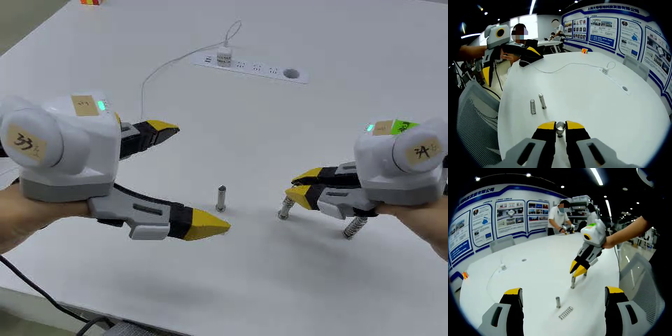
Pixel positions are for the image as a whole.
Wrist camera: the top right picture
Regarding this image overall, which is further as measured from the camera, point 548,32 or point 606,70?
point 548,32

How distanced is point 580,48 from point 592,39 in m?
0.841

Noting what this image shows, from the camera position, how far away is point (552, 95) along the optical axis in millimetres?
266

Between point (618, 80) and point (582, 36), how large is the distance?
118.79 inches

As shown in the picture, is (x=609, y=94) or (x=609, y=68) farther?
(x=609, y=68)

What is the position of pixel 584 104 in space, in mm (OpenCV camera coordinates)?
(78, 59, 238)

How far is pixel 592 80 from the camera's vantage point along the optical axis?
0.347 meters

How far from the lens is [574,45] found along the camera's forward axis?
127.66 inches

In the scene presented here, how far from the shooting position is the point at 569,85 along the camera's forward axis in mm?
313

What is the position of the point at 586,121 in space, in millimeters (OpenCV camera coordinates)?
(71, 101, 187)

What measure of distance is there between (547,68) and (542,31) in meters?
4.401

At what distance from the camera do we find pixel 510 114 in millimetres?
193

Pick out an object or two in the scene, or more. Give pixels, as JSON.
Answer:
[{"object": "half-hidden spring", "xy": [560, 129]}]

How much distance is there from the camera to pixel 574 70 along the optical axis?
1.389 ft

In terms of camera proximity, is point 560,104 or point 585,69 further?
point 585,69

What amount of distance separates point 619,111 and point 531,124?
30.3 cm

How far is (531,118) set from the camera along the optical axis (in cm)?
19.2

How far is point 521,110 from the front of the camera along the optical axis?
0.211 meters
